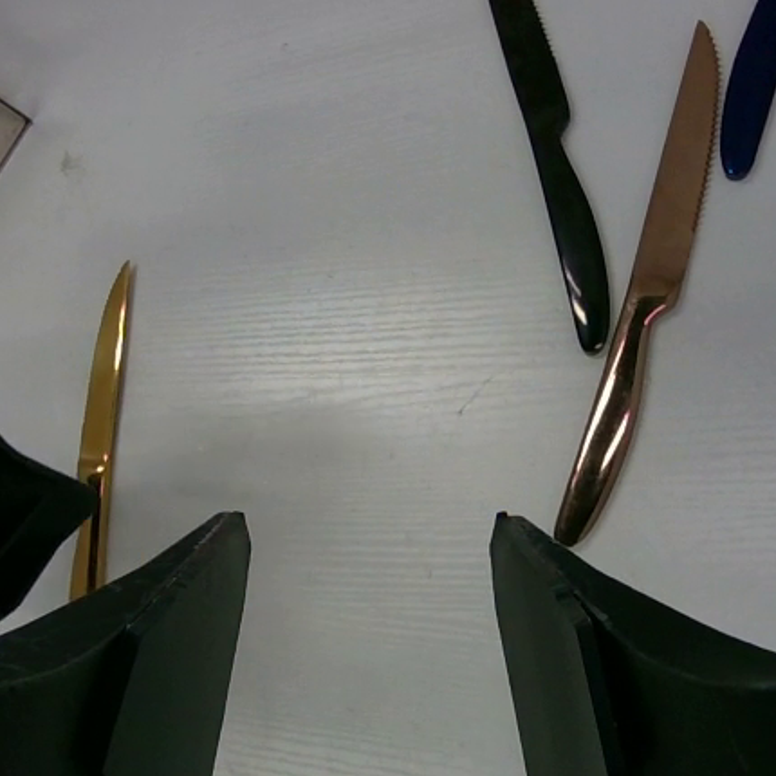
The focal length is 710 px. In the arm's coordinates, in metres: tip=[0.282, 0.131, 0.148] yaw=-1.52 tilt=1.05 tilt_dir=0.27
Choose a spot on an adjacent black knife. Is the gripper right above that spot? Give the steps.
Adjacent black knife: at (535, 73)
Where the gripper would land: (500, 535)
Gap right in the image ~ 0.023 m
Gap up in the image ~ 0.196 m
Image right, in the arm's axes = (cos(yaw), sin(yaw)) = (cos(-1.52), sin(-1.52)) = (0.051, -0.999)
Image up, in the arm's axes = (-sin(yaw), cos(yaw)) = (0.999, 0.051)
Move = gap right * image right + gap up * image up = 0.023 * (0.051, -0.999) + 0.196 * (0.999, 0.051) = (0.197, -0.013) m
Goal = tip + move = (0.282, 0.131) + (0.197, -0.013) = (0.479, 0.118) m
Length of the move = sqrt(0.197**2 + (-0.013)**2) = 0.197 m
Lined up (within 0.02 m)? 0.197 >= 0.02, so no
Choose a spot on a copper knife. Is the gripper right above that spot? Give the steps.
Copper knife: at (683, 175)
Where the gripper would land: (500, 535)
Gap right in the image ~ 0.077 m
Gap up in the image ~ 0.138 m
Image right, in the arm's axes = (cos(yaw), sin(yaw)) = (cos(-1.52), sin(-1.52)) = (0.051, -0.999)
Image up, in the arm's axes = (-sin(yaw), cos(yaw)) = (0.999, 0.051)
Move = gap right * image right + gap up * image up = 0.077 * (0.051, -0.999) + 0.138 * (0.999, 0.051) = (0.142, -0.070) m
Goal = tip + move = (0.282, 0.131) + (0.142, -0.070) = (0.424, 0.061) m
Length of the move = sqrt(0.142**2 + (-0.070)**2) = 0.158 m
Lined up (within 0.02 m)? 0.158 >= 0.02, so no
